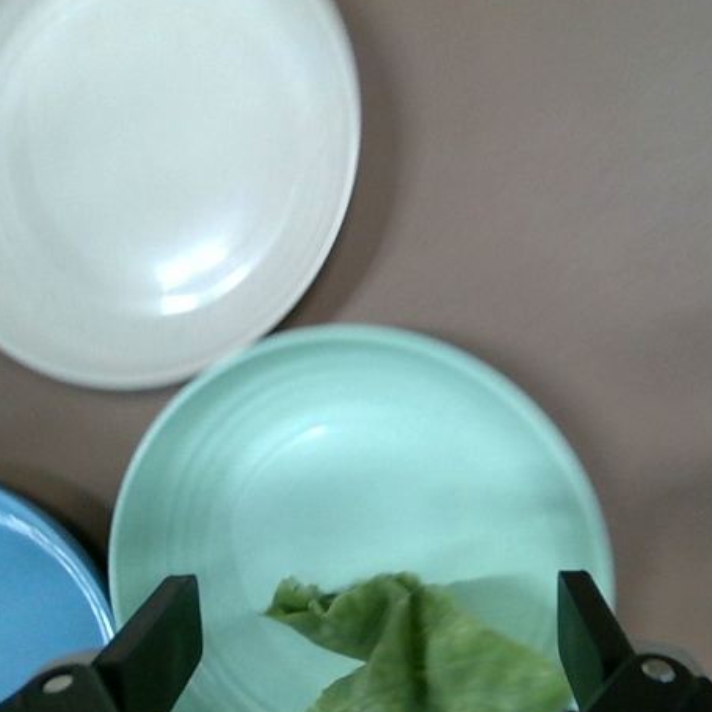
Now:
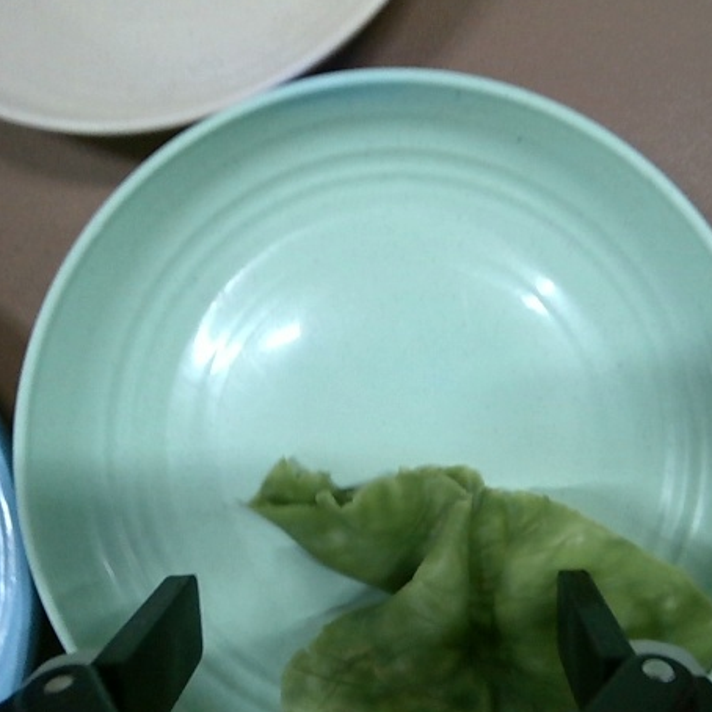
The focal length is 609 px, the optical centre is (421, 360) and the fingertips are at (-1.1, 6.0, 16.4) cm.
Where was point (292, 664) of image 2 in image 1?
out of view
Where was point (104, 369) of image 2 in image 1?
[161, 527]
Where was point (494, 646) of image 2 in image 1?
[431, 696]
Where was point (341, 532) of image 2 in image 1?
[327, 627]
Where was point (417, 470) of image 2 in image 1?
[373, 578]
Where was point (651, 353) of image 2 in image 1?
[521, 486]
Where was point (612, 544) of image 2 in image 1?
[485, 633]
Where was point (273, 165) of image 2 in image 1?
[255, 387]
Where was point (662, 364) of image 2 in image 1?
[528, 493]
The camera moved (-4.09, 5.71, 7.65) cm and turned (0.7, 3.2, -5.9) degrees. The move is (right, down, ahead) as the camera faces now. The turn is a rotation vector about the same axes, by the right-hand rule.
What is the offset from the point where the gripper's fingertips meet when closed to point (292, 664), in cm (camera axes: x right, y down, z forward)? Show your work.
In image 1: out of view, so can't triangulate
Depth by eye ≈ 15.6 cm
Right of the camera = (x − centre x) × depth / focal length = (292 − 421) × 15.6 / 609 = -3.3 cm
Down from the camera = (y − centre y) × depth / focal length = (664 − 360) × 15.6 / 609 = 7.8 cm
From the fingertips = (right, down, depth) − fingertips = (-3.3, 7.8, 15.6) − (-1.1, 6.0, 16.4) = (-2.2, 1.8, -0.8) cm
Between the fingers? maybe
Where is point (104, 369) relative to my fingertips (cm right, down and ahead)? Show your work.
In image 1: (161, 527)
Lens distortion: small
Corrected for the turn = (161, 527) rotated by (-0.7, -3.2, 5.9) degrees = (102, 509)
Shift in y = 509 − 369 = 140 px
Pixels from centre = 509 − 360 = 149 px
Depth = (focal length × move down − pixels from centre × move ahead) / shift = (609 × 5.71 − 149 × 7.65) / 140 = (3477.39 − 1139.85) / 140 = 2337.54 / 140 = 16.7 cm
Right of the camera = (x − centre x) × depth / focal length = (104 − 421) × 16.7 / 609 = -8.7 cm
Down from the camera = (y − centre y) × depth / focal length = (369 − 360) × 16.7 / 609 = 0.2 cm
From the fingertips = (right, down, depth) − fingertips = (-8.7, 0.2, 16.7) − (-1.1, 6.0, 16.4) = (-7.6, -5.8, 0.3) cm
Between the fingers? no
